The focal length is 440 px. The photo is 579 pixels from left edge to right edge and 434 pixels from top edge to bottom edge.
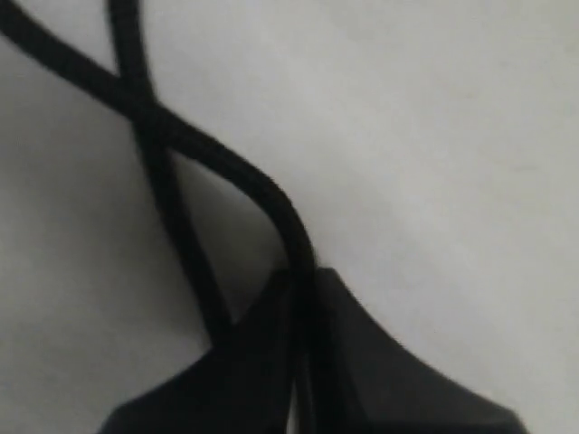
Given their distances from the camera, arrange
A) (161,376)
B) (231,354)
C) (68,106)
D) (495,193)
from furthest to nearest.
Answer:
1. (495,193)
2. (161,376)
3. (68,106)
4. (231,354)

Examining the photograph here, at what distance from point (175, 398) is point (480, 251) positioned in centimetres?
11.8

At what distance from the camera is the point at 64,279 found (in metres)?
0.110

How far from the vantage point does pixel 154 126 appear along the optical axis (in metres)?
0.107

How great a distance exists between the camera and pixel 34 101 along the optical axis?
0.100 meters

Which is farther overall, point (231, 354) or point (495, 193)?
point (495, 193)

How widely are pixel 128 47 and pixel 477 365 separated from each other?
14.7 centimetres

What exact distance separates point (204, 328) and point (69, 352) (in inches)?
1.32

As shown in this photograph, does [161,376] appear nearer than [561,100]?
Yes

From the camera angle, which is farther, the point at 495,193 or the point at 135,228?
the point at 495,193

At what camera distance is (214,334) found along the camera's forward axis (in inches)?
4.87

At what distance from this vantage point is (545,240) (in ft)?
0.504

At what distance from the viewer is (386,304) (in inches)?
5.48

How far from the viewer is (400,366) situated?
0.070 metres

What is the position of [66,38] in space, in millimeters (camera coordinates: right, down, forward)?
(-49, -36, 100)

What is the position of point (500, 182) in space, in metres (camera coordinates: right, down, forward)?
(0.068, -0.005, 0.144)

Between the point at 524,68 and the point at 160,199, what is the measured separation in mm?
115

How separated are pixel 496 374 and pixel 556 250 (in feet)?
0.159

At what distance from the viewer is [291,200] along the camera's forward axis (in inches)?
4.86

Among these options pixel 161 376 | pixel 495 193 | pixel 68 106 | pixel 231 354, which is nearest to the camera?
pixel 231 354

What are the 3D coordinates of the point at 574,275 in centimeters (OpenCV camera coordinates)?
(10.2, 2.7, 16.1)

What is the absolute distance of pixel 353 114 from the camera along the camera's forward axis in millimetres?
124

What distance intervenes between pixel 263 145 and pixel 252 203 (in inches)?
0.63
